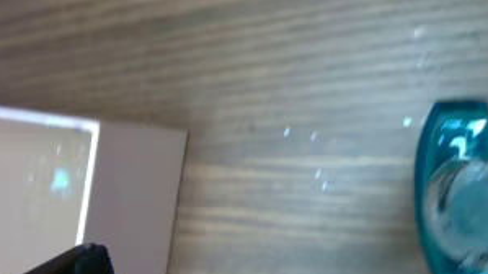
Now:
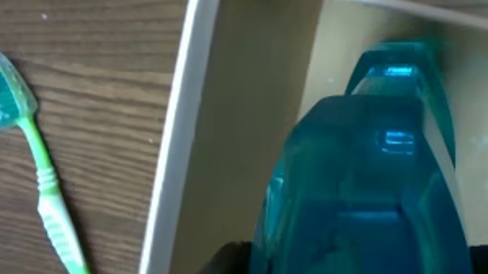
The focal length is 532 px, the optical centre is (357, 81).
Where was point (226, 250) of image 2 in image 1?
on the gripper
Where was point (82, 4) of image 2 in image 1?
out of view
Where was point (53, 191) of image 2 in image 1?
out of view
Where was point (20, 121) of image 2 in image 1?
out of view
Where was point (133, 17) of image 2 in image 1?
out of view
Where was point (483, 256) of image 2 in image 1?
on the gripper
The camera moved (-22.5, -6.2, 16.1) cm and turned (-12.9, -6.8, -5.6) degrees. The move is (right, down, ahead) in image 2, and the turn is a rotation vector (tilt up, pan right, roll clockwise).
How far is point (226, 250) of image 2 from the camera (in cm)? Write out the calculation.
Match in image 1: it moves with the camera, so can't triangulate
Estimated depth ≈ 8.7 cm
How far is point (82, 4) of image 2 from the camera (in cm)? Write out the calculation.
Match in image 1: out of view, so can't triangulate
Estimated depth ≈ 25.2 cm
